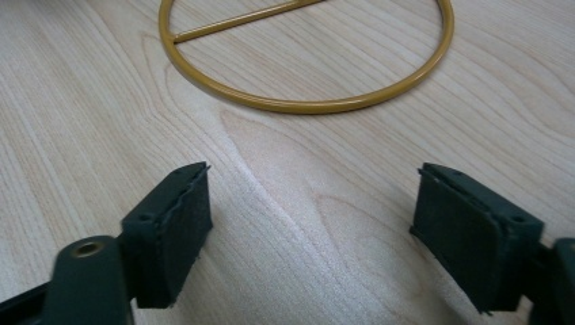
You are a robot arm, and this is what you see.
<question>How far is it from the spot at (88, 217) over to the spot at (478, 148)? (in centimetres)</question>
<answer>About 15.4 centimetres</answer>
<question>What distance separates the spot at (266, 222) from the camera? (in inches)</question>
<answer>About 4.1 inches</answer>
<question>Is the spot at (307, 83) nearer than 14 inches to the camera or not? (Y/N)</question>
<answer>Y</answer>
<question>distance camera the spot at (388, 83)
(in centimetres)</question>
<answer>About 13.9 centimetres</answer>
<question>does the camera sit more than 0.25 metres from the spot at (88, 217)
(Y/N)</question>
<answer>N</answer>
